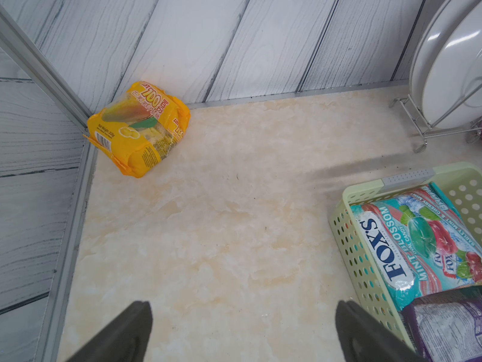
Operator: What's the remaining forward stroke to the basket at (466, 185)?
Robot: roughly 21.4 cm
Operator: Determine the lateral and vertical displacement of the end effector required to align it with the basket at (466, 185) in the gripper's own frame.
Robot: 34.6 cm right, 4.0 cm down
